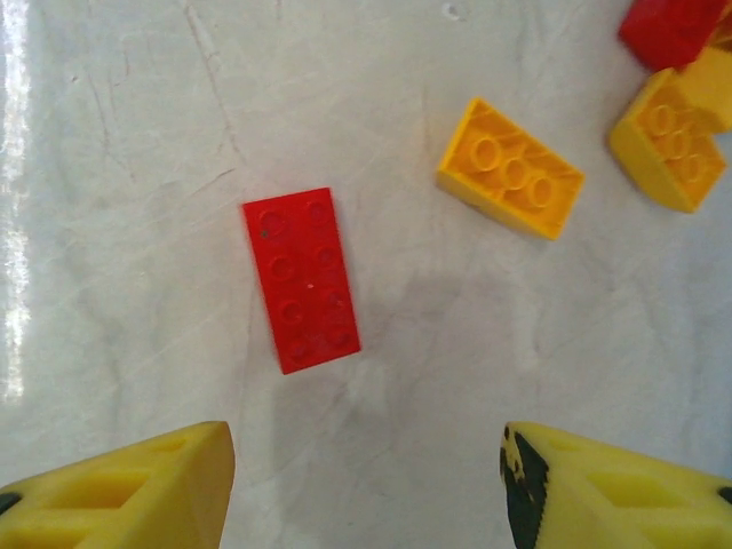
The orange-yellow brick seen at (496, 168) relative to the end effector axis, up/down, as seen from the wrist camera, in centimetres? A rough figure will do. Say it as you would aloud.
Three centimetres up.
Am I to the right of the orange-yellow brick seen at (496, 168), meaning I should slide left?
Nope.
